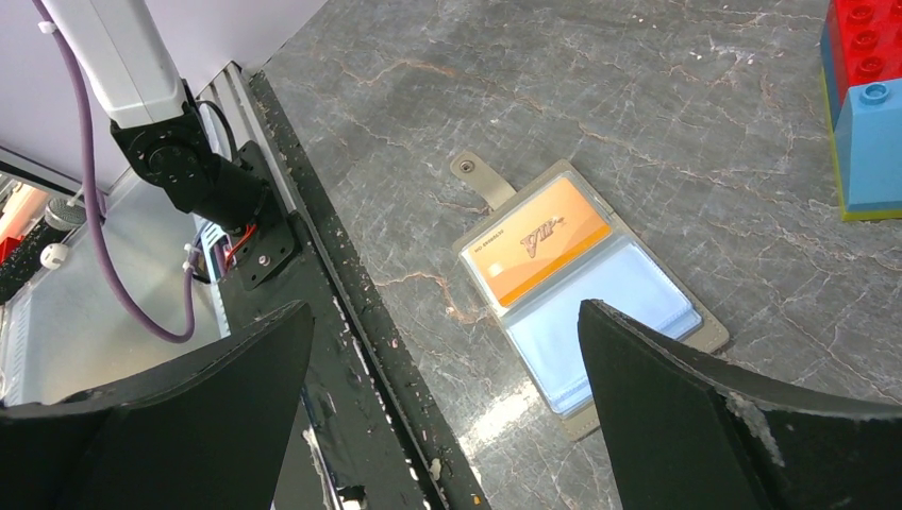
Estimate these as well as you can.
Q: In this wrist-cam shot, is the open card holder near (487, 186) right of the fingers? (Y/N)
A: Y
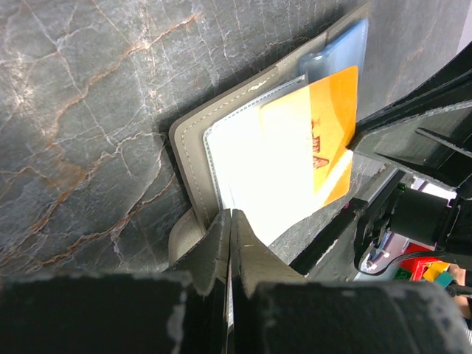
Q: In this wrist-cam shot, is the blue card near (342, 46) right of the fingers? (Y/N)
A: Y
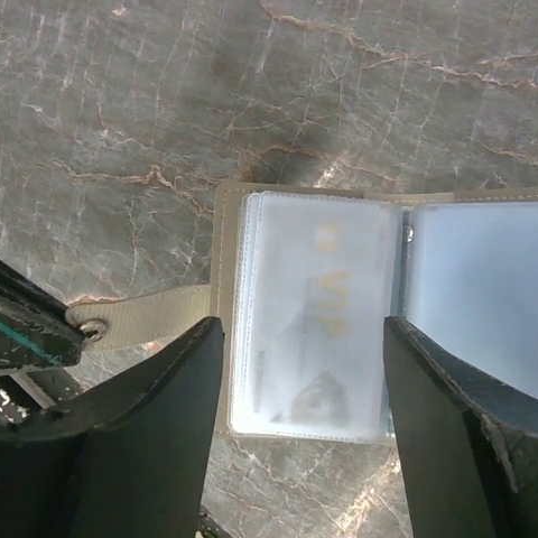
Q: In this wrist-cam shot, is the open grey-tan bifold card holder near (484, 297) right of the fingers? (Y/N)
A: Y
